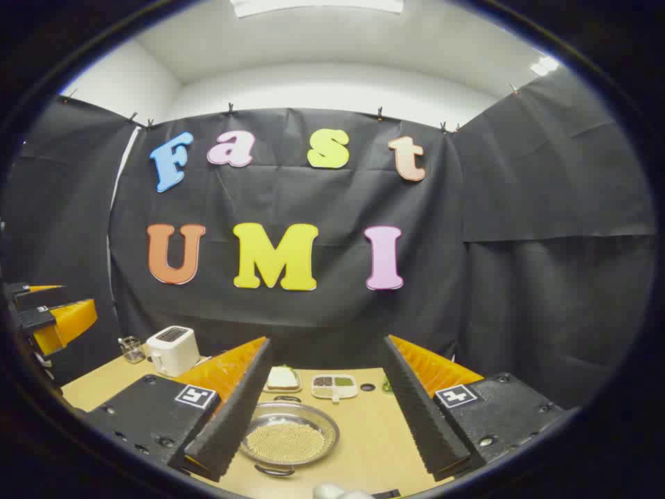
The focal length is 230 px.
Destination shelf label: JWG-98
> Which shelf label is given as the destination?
The destination shelf label is JWG-98.
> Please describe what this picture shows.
A fisheye view shows a gripper with two dark and orange jaws above a light wooden table holding a metal pan and other items, with colourful letters on a black curtain behind.
> Of the point at x=282, y=378 and point x=313, y=257, which one is farther from the camera?
Looks like point x=313, y=257.
> Farther one, point x=166, y=290 or point x=453, y=148?
Point x=453, y=148, it's more distant.
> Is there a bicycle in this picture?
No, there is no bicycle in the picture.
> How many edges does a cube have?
Twelve edges
> Tell me if point x=475, y=212 is beyond 20 in from the camera. True or false?
true
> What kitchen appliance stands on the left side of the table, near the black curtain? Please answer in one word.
Toaster
